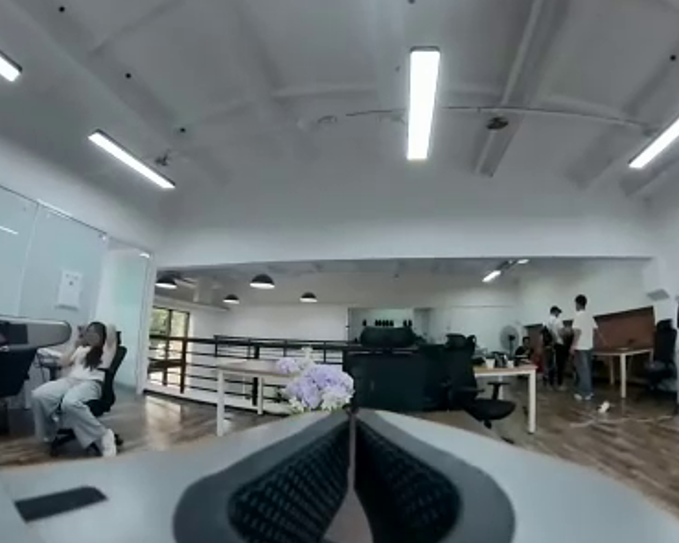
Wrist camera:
Compared with the spot at pixel (216,426), is the spot at pixel (243,260) closer to the camera? True or false?
Answer:
False.
Compared with the spot at pixel (521,335), is the spot at pixel (225,37) closer to the camera? True or false?
Answer:
True.
Compared with the spot at pixel (346,170), is the spot at pixel (205,57) closer to the camera? True or false?
Answer:
True.
Estimate depth: the spot at pixel (267,260). (Unit: m) Number only.
Answer:
3.65
